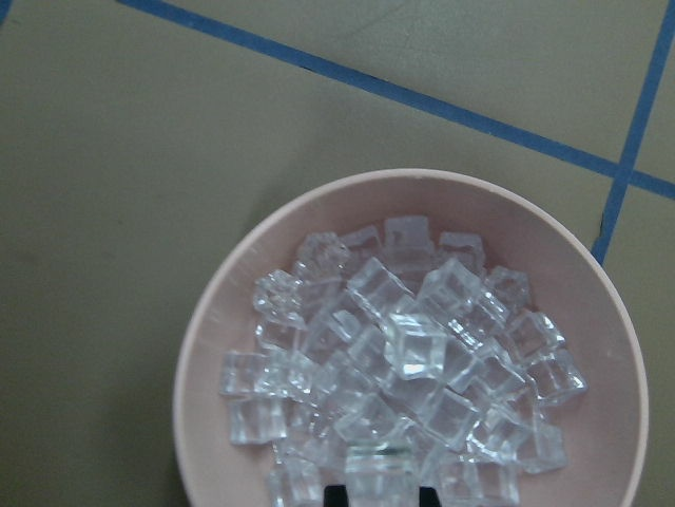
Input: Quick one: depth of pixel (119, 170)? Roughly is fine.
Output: About 0.30 meters.
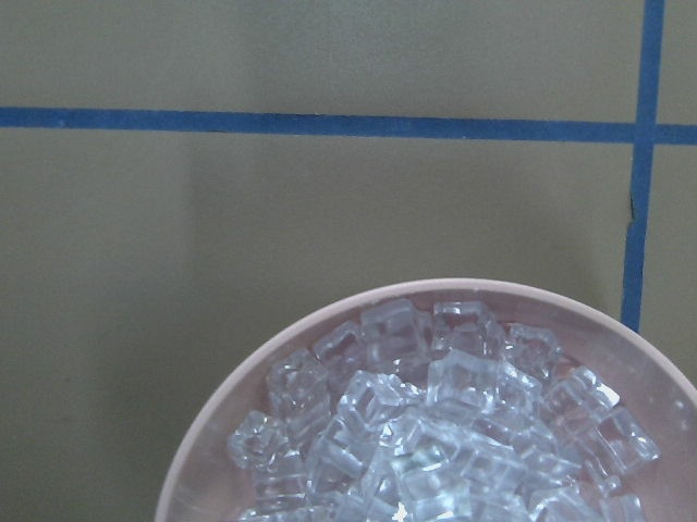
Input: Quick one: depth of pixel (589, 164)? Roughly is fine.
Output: About 0.25 meters.
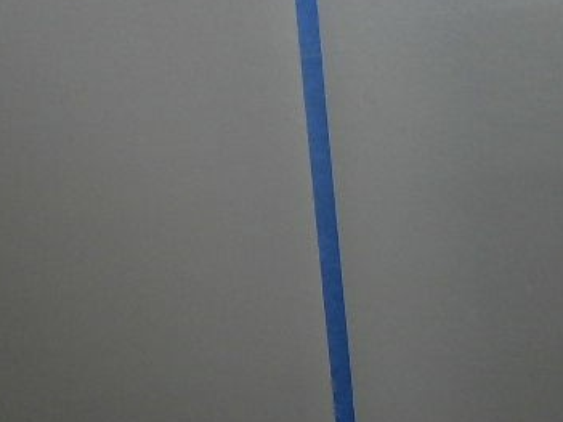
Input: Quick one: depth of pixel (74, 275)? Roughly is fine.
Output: About 0.35 meters.
